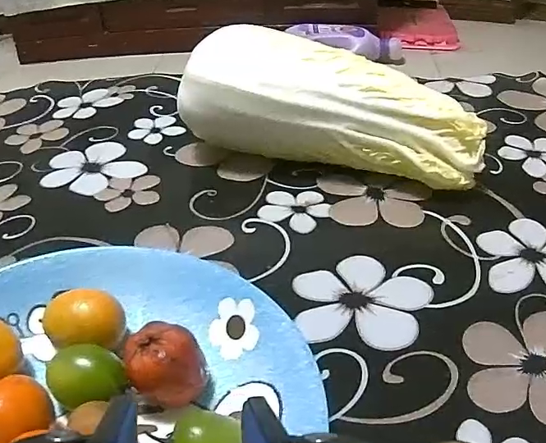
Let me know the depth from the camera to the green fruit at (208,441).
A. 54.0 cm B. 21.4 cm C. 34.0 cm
B
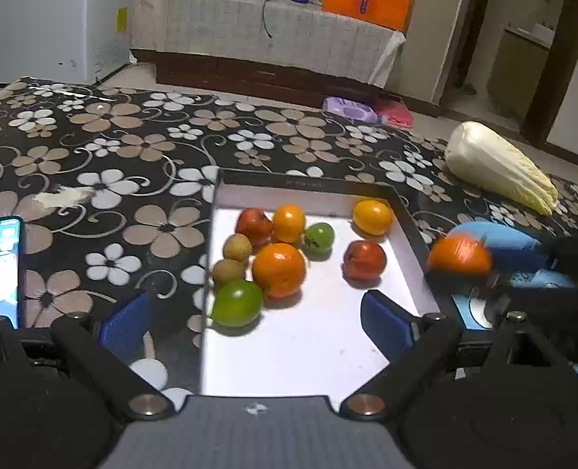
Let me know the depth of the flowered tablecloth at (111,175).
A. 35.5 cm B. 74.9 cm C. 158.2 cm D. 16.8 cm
A
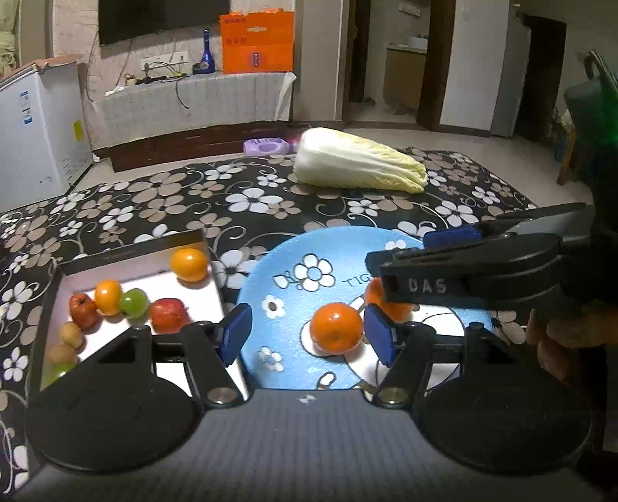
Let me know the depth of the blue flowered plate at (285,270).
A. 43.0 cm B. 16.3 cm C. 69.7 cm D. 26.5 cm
D
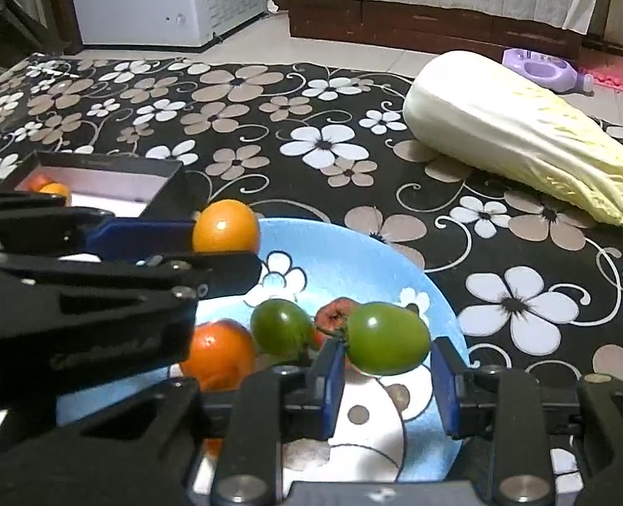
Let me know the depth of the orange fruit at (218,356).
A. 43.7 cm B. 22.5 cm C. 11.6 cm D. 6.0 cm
B
